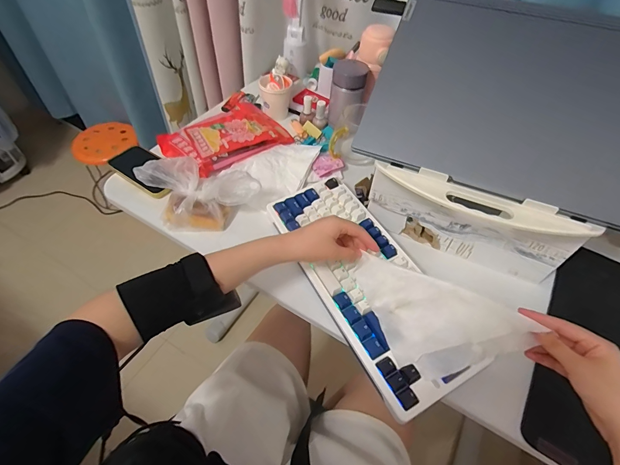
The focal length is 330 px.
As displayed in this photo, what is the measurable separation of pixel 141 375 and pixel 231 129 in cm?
93.8

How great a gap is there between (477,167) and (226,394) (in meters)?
0.519

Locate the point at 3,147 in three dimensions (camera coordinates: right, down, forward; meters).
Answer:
(-1.346, -0.375, 1.432)

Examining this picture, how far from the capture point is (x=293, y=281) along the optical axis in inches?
19.49

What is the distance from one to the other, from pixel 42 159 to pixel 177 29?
1.469 meters

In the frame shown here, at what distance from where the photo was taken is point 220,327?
1.221 metres

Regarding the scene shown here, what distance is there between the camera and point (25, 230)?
4.674 feet

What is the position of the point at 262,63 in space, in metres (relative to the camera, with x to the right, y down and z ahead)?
(-0.123, -0.440, 0.860)

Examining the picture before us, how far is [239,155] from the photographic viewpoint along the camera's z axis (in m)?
0.643

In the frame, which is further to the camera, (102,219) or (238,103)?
(102,219)

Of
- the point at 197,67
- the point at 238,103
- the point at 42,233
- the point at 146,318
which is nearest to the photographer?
the point at 146,318

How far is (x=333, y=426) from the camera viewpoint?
22.28 inches

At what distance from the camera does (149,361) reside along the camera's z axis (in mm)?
1160

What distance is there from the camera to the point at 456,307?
0.407m

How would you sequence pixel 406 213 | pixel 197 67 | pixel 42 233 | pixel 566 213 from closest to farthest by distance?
pixel 566 213
pixel 406 213
pixel 197 67
pixel 42 233

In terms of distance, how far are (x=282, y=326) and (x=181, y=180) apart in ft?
1.214

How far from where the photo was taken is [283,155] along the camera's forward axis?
66.2 cm

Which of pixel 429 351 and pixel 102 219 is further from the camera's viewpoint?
pixel 102 219

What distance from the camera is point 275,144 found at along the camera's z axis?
0.671 metres

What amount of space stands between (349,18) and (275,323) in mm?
698

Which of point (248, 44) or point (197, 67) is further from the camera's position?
point (197, 67)

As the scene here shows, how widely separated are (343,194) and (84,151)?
134.7 centimetres

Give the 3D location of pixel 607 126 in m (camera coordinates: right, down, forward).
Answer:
(0.350, -0.125, 0.399)
